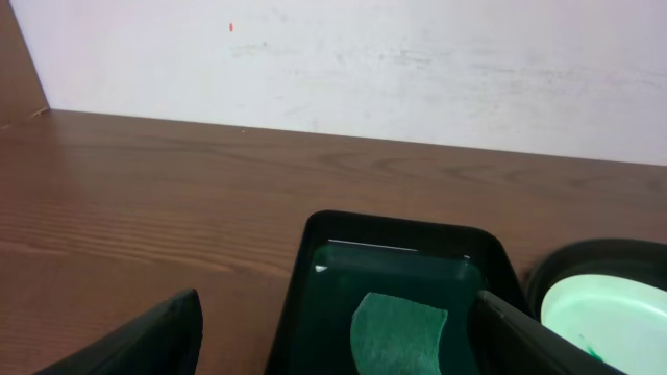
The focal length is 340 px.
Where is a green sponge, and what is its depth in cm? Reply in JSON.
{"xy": [397, 324], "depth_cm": 24.7}
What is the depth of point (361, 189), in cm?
47.1
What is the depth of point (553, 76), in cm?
54.4
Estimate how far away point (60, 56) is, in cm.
58.8
